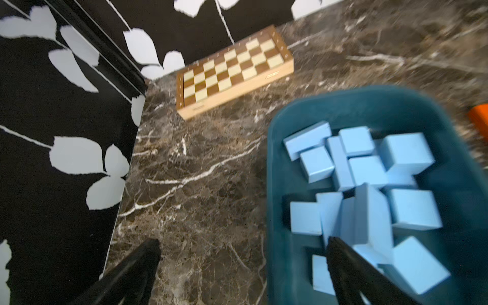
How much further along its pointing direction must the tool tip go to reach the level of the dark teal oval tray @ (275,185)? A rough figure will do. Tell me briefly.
Roughly 89 mm.
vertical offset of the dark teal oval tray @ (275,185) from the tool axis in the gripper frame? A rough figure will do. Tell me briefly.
The gripper should go 32 mm down.
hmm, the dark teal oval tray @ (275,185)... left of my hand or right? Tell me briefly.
Right, judging by the image.
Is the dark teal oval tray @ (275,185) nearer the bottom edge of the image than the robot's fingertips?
No.
